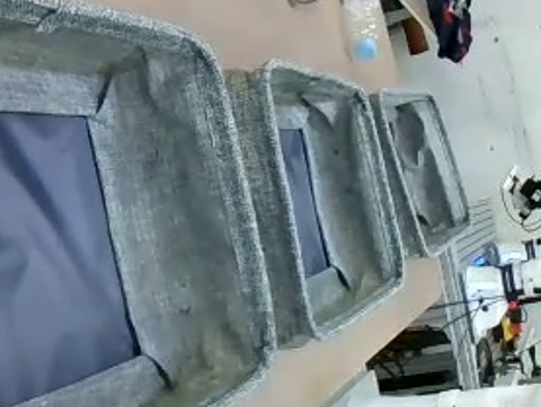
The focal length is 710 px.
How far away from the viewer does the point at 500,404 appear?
3.207ft

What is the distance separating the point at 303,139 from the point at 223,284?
1.102ft

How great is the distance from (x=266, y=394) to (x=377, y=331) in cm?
30.2

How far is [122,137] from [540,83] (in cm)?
344.5

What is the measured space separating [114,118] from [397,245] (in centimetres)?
39.9

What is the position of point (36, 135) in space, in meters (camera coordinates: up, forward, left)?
(0.042, 0.406, 0.139)

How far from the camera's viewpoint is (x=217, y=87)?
450 millimetres

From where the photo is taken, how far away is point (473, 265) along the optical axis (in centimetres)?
222.7

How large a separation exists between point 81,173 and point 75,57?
0.073 meters

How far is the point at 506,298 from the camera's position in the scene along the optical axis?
212.5cm

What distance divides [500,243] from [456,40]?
0.849 m

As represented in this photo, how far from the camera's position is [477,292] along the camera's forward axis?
2.125 m

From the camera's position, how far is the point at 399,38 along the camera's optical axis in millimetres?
3713

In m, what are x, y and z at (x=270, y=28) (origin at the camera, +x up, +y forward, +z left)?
(0.195, 0.774, -0.001)

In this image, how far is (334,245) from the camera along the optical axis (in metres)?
0.771

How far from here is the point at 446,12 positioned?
2.686m

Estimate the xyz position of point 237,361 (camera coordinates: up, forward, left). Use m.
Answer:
(-0.102, 0.450, 0.021)

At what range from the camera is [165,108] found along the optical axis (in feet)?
1.517
